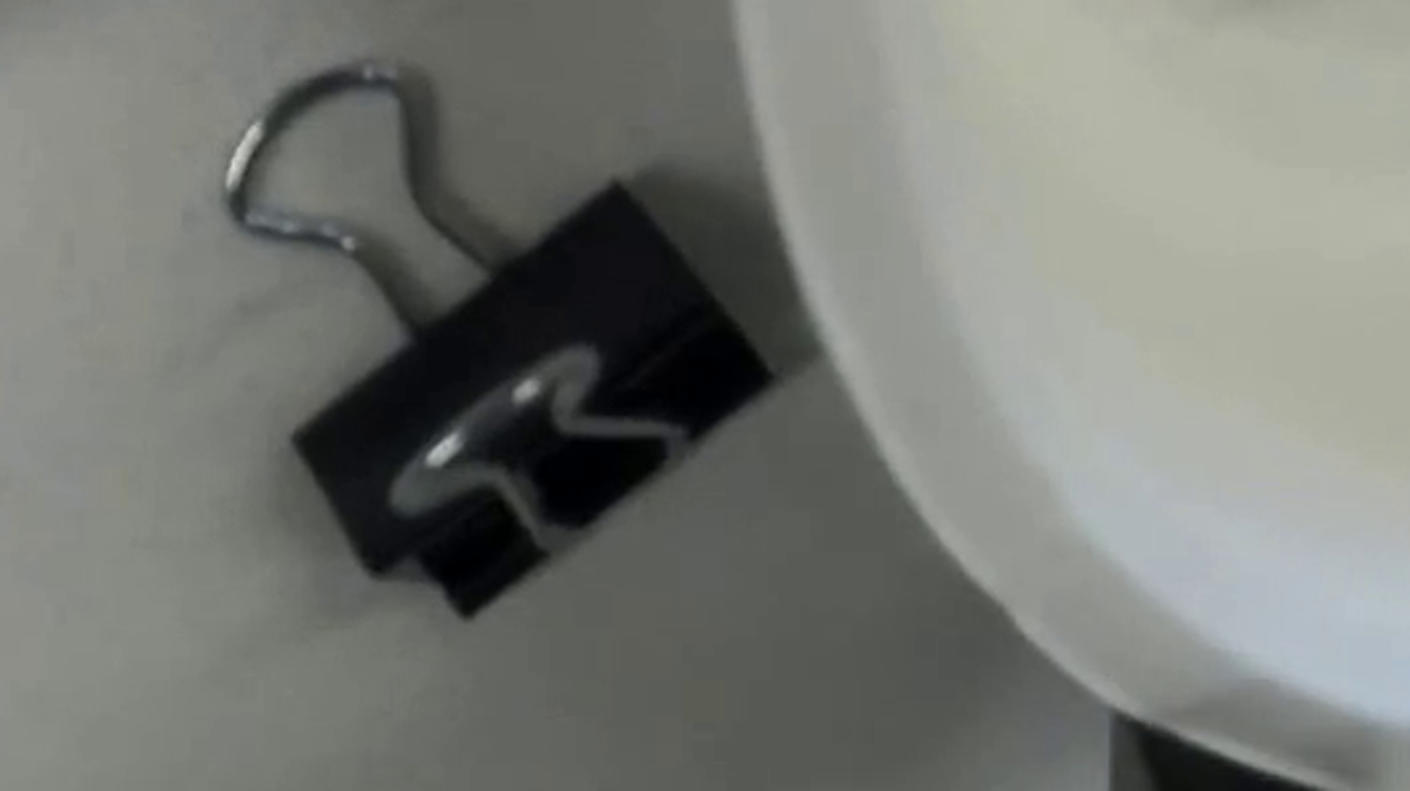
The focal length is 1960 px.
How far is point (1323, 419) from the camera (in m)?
0.143
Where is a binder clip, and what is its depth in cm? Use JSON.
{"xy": [550, 387], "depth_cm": 12.4}
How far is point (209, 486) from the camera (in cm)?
15.1
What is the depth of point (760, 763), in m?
0.184
